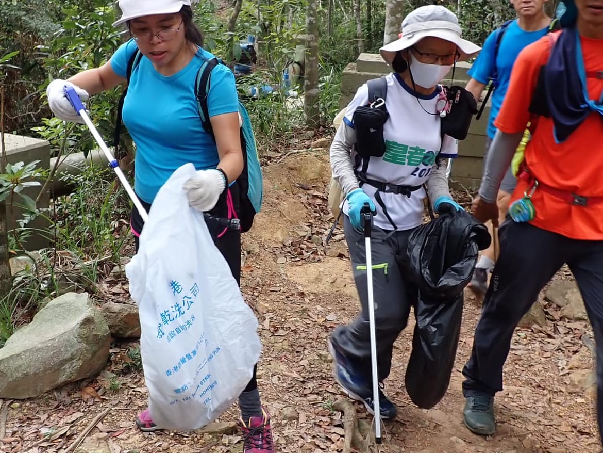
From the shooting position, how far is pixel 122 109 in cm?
273

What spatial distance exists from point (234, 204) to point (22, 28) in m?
8.76

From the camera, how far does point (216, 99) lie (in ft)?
8.25

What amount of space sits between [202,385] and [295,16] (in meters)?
13.4

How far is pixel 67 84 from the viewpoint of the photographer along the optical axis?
2914mm

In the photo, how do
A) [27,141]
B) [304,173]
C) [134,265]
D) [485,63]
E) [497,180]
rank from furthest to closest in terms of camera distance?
[304,173] → [27,141] → [485,63] → [497,180] → [134,265]

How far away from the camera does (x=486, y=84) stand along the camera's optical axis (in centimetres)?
453

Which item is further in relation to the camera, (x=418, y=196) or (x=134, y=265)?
(x=418, y=196)

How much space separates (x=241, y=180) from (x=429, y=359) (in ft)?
3.56

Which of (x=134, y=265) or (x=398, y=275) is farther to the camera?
(x=398, y=275)

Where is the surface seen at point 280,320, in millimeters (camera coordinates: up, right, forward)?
(-624, -144, 4628)

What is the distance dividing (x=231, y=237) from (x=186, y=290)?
1.40ft

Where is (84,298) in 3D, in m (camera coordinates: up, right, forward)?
(-0.40, -1.21, 3.79)

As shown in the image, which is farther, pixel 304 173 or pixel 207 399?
pixel 304 173

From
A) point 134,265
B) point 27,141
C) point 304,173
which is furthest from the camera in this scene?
point 304,173

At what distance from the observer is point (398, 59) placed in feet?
10.0

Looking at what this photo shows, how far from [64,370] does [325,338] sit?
167 centimetres

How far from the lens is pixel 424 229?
301 cm

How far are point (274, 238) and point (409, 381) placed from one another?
9.75ft

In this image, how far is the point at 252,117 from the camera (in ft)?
25.4

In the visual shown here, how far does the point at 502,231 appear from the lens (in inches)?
118

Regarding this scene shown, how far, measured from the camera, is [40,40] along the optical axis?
992 centimetres

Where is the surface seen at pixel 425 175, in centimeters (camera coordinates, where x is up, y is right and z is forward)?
(23, 56, 314)
